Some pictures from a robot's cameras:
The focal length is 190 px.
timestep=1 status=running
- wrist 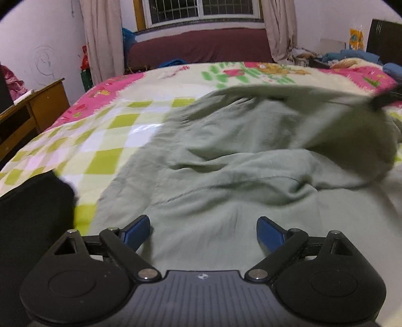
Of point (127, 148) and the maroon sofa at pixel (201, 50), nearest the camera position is point (127, 148).
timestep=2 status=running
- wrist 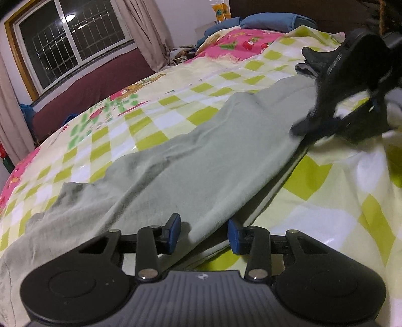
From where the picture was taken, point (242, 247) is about 10.2 centimetres away.
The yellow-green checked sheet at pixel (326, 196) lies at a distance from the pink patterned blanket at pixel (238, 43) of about 84.8 centimetres.
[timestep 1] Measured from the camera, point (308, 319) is 3.5 centimetres away.
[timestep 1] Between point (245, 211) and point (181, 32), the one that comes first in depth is point (245, 211).
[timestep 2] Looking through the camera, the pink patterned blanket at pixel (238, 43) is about 70.5 centimetres away.
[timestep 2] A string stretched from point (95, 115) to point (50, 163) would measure 34.4 centimetres.
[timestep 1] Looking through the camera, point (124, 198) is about 19.2 centimetres away.
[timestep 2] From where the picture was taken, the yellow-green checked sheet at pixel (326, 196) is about 14.2 centimetres away.
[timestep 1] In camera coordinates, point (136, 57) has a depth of 168.4 centimetres.
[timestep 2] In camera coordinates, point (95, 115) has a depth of 71.1 centimetres.
